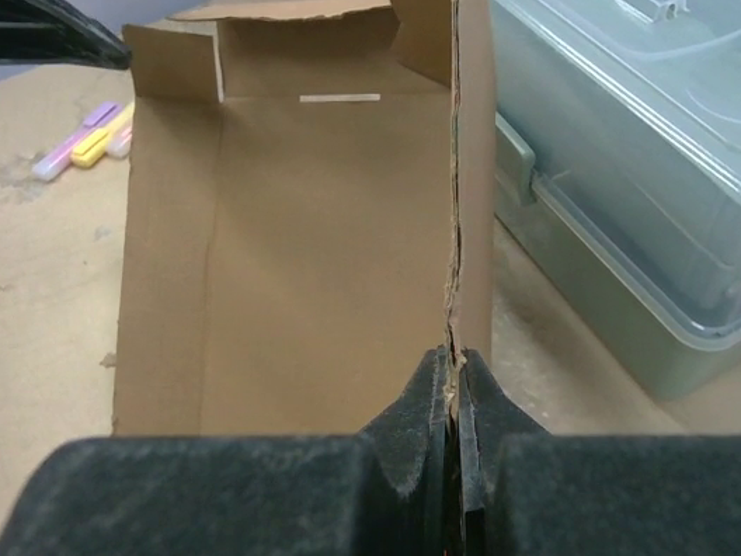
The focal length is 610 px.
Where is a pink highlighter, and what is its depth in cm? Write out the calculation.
Pixel: (47, 169)
Edges: (38, 177), (117, 105)
Size in pixels = √((117 - 38)² + (177 - 105)²) = 107 px
Actual size ≈ 11.3 cm
Depth = focal length · actual size / size in pixels = 610 · 11.3 / 107 = 64.4 cm
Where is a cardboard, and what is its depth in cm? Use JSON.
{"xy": [308, 245], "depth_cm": 41.6}
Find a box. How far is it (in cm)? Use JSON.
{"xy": [729, 120], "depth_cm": 31.6}
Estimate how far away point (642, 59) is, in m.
0.36
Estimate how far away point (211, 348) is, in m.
0.41
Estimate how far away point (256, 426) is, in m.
0.40
